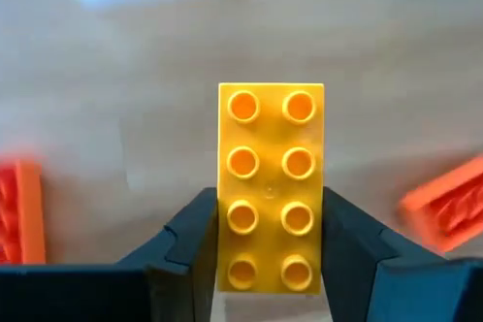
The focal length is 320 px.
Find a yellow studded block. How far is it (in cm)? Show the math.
Pixel: (271, 112)
Endpoints: (268, 292), (271, 84)
Span in the image = sqrt((271 - 268)^2 + (292 - 84)^2) = 208 px
Physical span: about 5.9 cm
Depth = focal length * physical span / span in the image = 320 * 5.9 / 208 = 9.1 cm
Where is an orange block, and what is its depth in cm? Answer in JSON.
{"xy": [480, 194], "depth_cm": 18.2}
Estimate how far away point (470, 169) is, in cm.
19.2
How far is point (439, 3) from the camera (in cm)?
20.7
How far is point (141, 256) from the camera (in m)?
0.06
